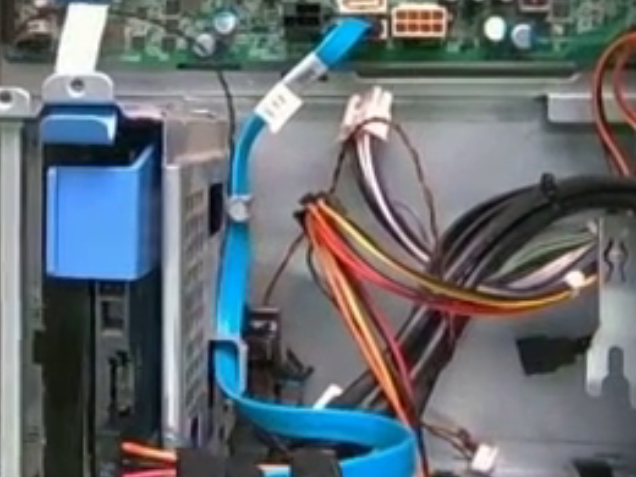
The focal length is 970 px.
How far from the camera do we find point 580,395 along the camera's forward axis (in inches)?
15.09

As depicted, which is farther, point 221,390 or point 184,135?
point 221,390

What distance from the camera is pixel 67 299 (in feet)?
0.765

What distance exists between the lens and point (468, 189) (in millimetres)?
371

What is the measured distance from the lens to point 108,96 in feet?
0.722

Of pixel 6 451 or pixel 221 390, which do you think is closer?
pixel 6 451

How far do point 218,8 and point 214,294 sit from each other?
12.1 cm

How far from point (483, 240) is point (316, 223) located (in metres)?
0.054

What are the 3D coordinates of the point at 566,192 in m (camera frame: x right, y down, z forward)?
(0.078, -0.016, 0.318)

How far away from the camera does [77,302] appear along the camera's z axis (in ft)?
0.765

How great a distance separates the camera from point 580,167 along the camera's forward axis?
36.9cm

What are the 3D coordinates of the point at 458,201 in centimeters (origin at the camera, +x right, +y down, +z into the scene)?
(5.2, -1.5, 37.1)

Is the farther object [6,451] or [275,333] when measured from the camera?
[275,333]

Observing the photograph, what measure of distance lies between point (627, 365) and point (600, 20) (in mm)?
120

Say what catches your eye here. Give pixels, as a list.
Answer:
- blue flat cable (243, 255)

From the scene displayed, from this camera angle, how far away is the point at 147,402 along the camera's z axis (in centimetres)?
24.2

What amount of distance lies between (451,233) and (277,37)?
3.80 inches

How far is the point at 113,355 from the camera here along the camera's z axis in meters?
0.235
